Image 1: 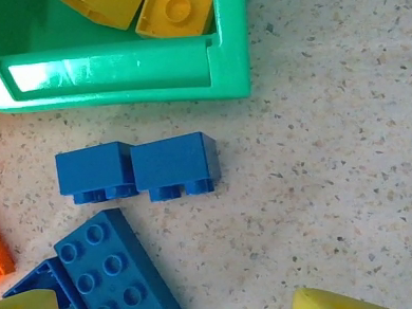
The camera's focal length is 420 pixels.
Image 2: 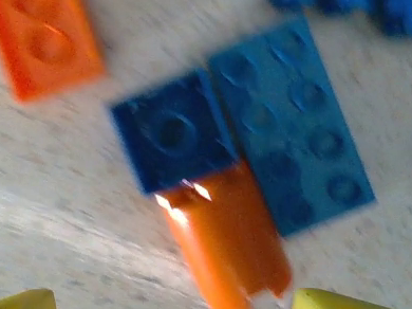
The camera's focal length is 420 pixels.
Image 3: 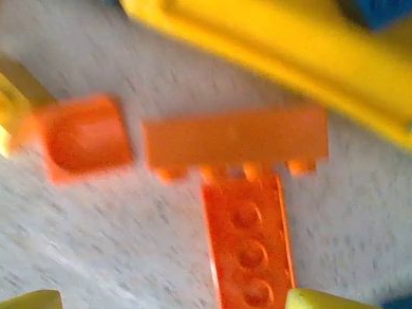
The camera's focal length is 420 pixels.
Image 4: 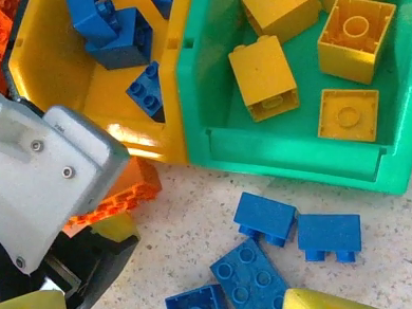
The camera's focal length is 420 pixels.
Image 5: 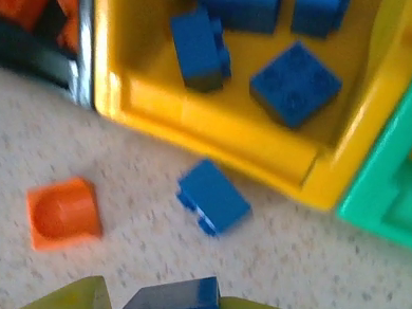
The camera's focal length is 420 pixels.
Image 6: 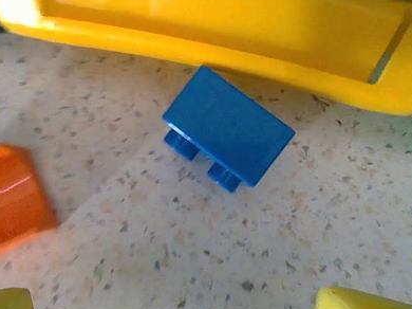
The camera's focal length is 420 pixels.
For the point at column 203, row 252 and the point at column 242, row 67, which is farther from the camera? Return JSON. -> {"answer": "point at column 203, row 252"}
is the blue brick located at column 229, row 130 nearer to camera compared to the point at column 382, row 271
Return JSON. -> {"answer": true}
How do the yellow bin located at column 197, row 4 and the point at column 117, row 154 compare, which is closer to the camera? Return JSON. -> {"answer": "yellow bin located at column 197, row 4"}
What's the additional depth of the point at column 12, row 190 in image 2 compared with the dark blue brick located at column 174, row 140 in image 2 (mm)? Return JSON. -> {"answer_mm": 24}
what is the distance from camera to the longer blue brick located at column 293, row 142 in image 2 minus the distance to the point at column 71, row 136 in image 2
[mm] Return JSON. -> {"answer_mm": -21}
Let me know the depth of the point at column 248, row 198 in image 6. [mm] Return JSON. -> {"answer_mm": 142}
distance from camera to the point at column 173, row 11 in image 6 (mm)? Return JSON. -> {"answer_mm": 103}
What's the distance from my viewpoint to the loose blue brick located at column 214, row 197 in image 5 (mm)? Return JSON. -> {"answer_mm": 186}
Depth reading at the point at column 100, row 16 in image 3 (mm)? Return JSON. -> {"answer_mm": 176}
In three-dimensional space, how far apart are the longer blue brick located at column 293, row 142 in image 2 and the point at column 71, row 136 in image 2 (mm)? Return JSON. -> {"answer_mm": 79}
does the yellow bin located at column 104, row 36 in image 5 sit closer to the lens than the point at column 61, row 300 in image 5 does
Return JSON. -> {"answer": false}
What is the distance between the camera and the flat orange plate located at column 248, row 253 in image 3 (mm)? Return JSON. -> {"answer_mm": 169}
